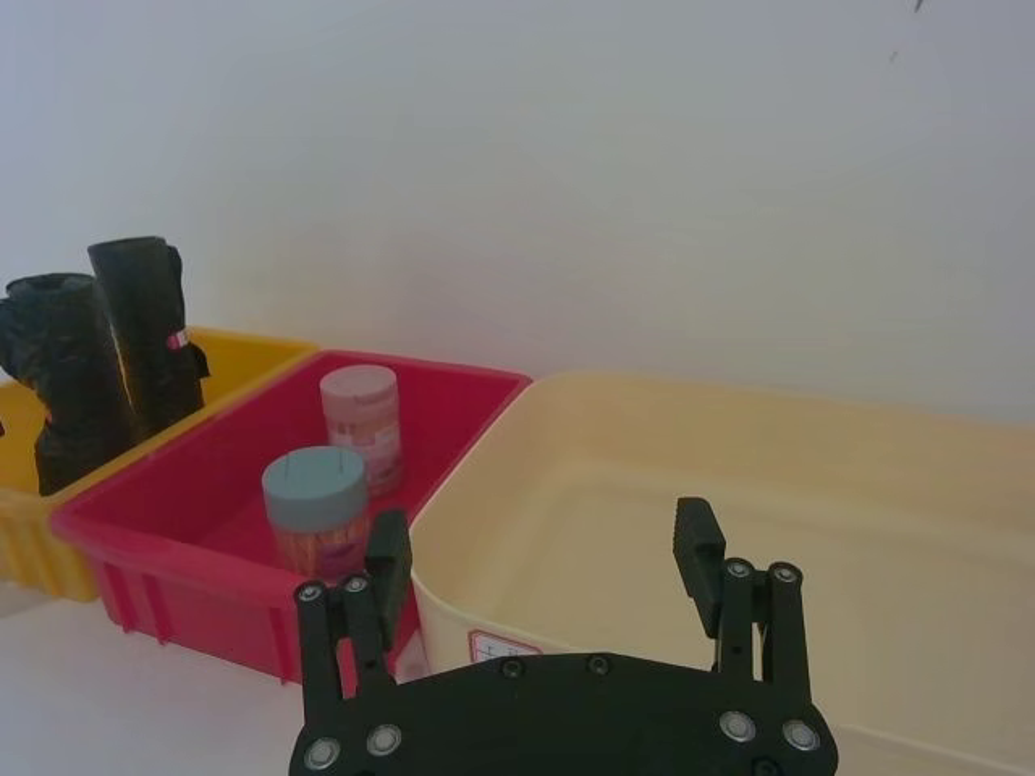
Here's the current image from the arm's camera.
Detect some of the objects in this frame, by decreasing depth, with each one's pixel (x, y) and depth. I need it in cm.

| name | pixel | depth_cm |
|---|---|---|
| black plastic bag roll | [139, 278] | 41.7 |
| jar with pink lid | [361, 404] | 39.6 |
| beige plastic bin | [911, 534] | 38.7 |
| black plastic bag roll | [57, 338] | 34.9 |
| yellow plastic bin | [29, 553] | 33.2 |
| jar with blue lid | [316, 498] | 29.3 |
| red plastic bin | [180, 547] | 28.2 |

